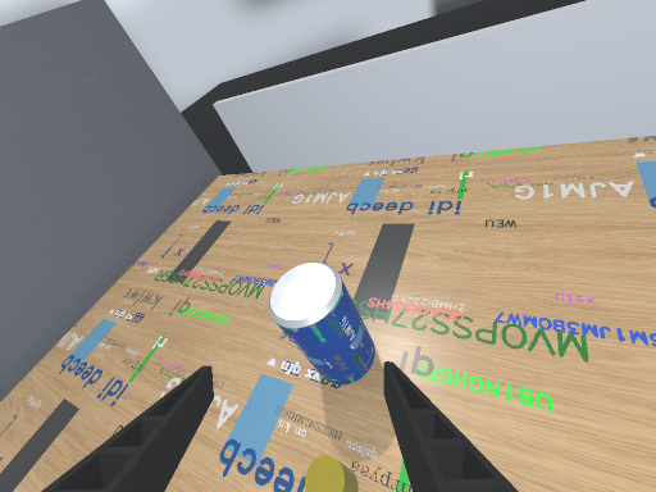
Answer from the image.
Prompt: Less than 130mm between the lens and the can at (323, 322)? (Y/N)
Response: N.

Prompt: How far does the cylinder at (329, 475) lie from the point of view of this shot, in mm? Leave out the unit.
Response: 227

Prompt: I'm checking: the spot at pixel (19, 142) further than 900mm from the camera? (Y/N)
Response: N.

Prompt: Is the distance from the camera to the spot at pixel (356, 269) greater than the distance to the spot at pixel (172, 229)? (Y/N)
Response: N.

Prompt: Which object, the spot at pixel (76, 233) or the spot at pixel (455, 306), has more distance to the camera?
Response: spot at pixel (76, 233)

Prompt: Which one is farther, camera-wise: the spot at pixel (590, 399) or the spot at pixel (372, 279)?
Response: spot at pixel (372, 279)

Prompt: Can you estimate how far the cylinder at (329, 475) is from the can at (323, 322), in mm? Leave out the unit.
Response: 114

